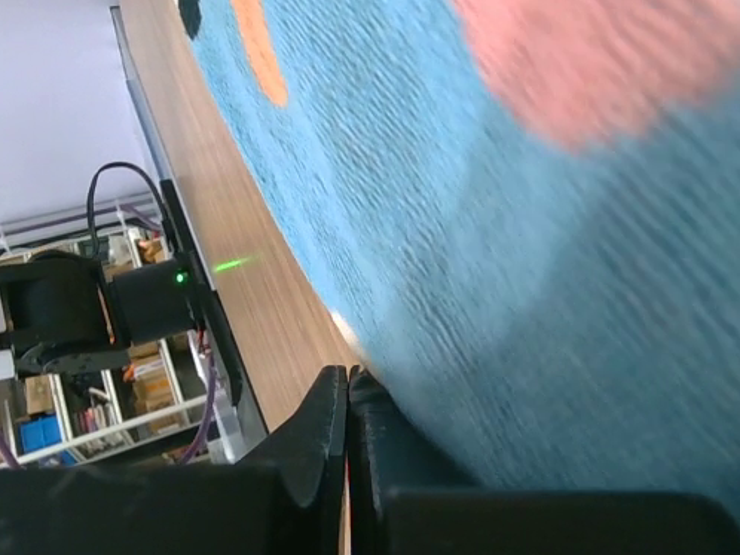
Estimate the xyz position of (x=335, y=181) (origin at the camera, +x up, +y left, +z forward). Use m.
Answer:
(0.017, 0.006, 0.108)

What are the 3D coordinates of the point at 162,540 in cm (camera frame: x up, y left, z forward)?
(-1.5, 1.1, 3.1)

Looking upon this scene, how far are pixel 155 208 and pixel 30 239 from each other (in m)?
0.171

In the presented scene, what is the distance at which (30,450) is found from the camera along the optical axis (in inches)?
131.61

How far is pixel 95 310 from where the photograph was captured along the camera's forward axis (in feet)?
1.409

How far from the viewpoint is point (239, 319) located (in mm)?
359

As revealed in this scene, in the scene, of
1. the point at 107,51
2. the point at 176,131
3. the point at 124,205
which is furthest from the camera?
the point at 124,205

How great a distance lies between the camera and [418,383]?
98mm

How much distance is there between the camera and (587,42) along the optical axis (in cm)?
4.9

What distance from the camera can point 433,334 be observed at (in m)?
0.088

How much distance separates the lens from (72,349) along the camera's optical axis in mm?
414

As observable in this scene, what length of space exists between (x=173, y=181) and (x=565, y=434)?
486 millimetres

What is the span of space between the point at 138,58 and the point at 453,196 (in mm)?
482

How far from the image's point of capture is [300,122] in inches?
4.53

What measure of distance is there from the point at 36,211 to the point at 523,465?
837mm

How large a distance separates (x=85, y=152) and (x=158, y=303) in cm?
37.0

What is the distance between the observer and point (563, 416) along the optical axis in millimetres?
65

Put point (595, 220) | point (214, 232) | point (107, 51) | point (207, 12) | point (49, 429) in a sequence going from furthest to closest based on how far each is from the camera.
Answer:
point (49, 429) > point (107, 51) > point (214, 232) > point (207, 12) > point (595, 220)

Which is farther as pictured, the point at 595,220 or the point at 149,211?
the point at 149,211

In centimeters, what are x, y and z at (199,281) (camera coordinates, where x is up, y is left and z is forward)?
(-0.3, 13.6, 46.3)

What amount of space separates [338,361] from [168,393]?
3.632 meters

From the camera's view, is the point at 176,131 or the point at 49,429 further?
the point at 49,429

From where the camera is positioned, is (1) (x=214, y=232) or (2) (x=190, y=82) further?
(1) (x=214, y=232)
